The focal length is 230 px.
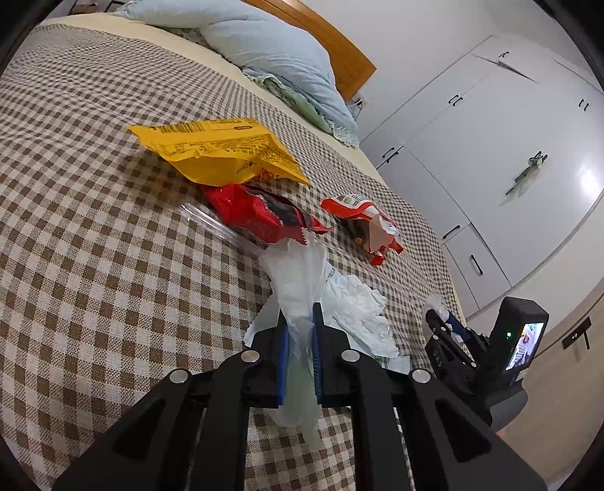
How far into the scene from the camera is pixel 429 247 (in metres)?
0.606

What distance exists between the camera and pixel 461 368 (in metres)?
0.157

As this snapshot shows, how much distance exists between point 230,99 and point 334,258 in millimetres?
340

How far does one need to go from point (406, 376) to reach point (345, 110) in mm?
1007

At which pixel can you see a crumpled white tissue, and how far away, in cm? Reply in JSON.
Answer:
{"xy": [359, 306], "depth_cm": 19.5}

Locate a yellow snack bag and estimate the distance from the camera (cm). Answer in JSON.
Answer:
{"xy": [223, 155], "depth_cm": 13.6}

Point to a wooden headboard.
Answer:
(332, 49)

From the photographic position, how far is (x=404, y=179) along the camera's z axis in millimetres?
1436

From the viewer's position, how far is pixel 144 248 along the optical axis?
10.2 cm

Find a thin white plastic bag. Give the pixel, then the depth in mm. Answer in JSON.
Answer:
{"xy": [302, 272], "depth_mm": 124}

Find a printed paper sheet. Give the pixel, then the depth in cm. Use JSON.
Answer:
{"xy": [393, 363], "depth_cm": 19.1}

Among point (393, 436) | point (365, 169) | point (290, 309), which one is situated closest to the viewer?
point (393, 436)

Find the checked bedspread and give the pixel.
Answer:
(94,264)

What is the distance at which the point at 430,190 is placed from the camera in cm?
125.0

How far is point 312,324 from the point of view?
10.7cm

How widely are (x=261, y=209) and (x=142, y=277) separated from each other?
8.7 centimetres

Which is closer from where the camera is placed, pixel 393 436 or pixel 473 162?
pixel 393 436

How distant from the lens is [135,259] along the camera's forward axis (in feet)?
0.314

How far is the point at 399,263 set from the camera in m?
0.392

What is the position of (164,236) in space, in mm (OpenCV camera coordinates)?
(-76, -10, 116)

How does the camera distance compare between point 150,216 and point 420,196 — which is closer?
point 150,216

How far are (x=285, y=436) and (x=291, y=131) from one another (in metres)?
0.513

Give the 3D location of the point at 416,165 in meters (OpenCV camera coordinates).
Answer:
(0.816, -0.612, 1.375)
